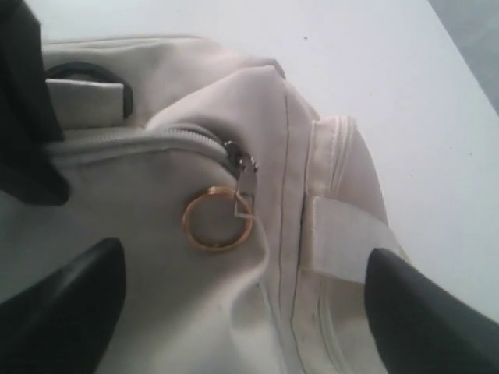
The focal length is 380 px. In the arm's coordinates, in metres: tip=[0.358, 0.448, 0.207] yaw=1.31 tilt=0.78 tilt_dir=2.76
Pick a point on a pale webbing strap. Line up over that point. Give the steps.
Pale webbing strap: pixel (341, 234)
Where the gripper would land: (212, 313)
Error right in the image ≈ 0.057 m
Error up in the image ≈ 0.031 m
Image right, in the arm's axes = (cos(yaw), sin(yaw)) = (cos(1.31), sin(1.31)) = (0.258, 0.966)
Image up, in the arm's axes = (-sin(yaw), cos(yaw)) = (-0.966, 0.258)
Move = error right · image right + error up · image up = 0.057 · (0.258, 0.966) + 0.031 · (-0.966, 0.258) = (-0.015, 0.063) m
Goal = tip + move = (0.358, 0.448) + (-0.015, 0.063) = (0.343, 0.511) m
Distance to move = √((-0.015)² + 0.063²) = 0.065 m
Lined up before the move (within 0.02 m)? 0.065 ≥ 0.02, so no
